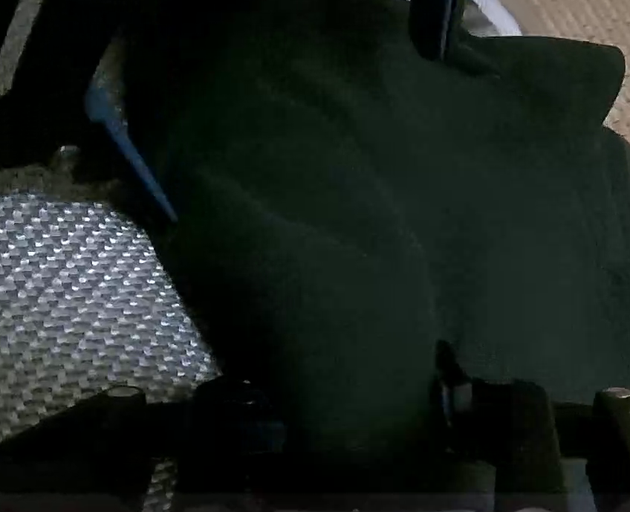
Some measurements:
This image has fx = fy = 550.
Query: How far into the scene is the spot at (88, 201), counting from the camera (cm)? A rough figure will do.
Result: Around 13cm
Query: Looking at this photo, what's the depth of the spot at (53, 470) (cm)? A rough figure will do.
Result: Around 6cm
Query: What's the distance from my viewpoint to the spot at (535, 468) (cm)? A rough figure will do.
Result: Around 7cm
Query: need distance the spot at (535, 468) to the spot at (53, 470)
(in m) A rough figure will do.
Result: Around 0.06m
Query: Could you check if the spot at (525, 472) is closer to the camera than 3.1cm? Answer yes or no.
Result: No
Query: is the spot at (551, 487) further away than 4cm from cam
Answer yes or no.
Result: Yes
